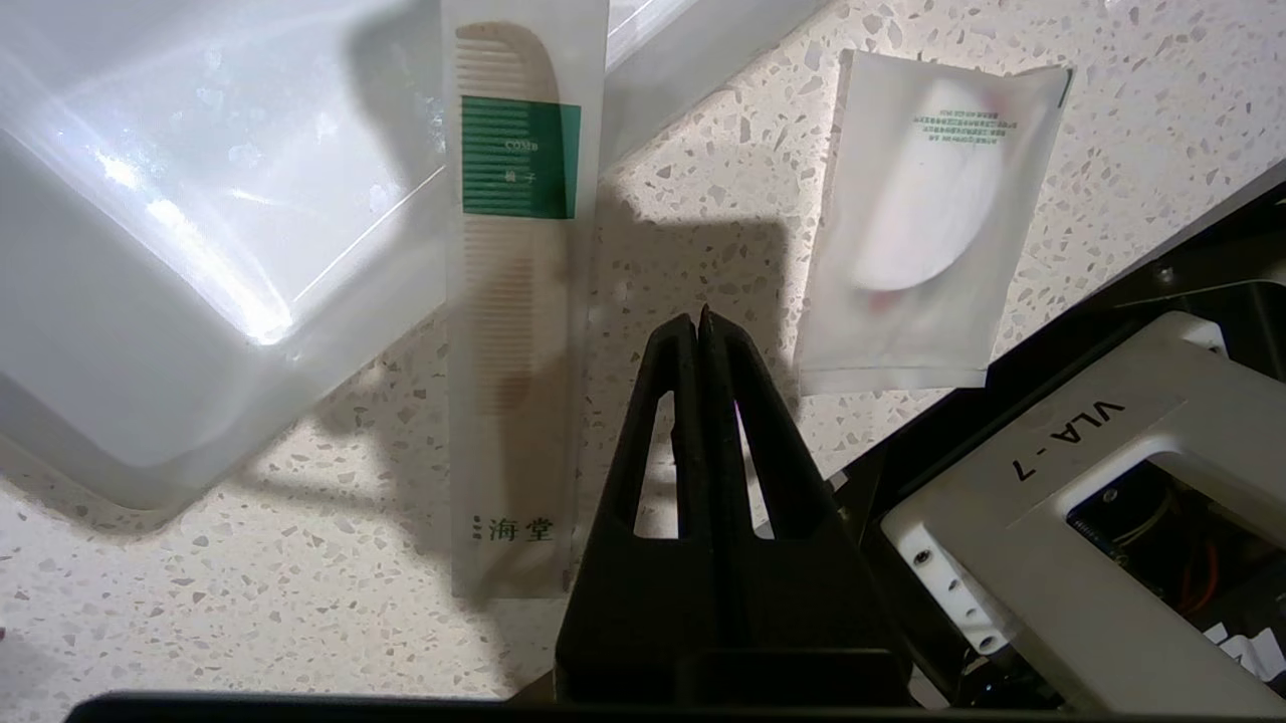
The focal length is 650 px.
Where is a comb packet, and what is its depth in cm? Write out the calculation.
Pixel: (517, 300)
Opposite edges: (447, 301), (587, 301)
Apparent size = 587 − 447 = 140 px
Actual size ≈ 3.8 cm
Depth = focal length × actual size ÷ apparent size = 650 × 3.8 ÷ 140 = 17.6 cm
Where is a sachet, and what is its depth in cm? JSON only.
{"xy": [928, 222], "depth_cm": 18.0}
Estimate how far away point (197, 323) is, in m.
0.27
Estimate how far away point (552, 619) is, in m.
0.23
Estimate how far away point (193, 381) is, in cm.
24.8
